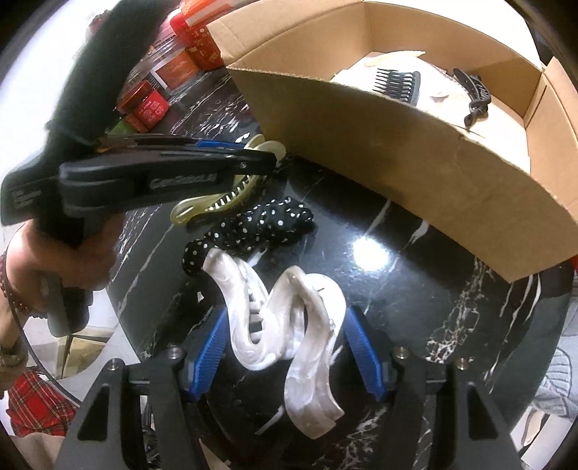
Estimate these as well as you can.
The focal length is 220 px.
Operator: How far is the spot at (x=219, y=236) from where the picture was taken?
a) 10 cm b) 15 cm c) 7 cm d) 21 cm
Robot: b
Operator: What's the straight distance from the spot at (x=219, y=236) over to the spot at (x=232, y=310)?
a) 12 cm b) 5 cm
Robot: b
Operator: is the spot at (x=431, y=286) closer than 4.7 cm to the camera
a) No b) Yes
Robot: a
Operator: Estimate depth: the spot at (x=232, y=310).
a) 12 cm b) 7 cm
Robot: a
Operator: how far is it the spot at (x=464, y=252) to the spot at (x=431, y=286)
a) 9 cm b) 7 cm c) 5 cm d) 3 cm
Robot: d
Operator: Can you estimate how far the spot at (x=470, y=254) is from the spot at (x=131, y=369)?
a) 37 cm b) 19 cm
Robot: b
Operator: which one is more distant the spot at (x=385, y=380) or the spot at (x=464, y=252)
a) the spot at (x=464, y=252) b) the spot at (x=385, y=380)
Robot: a
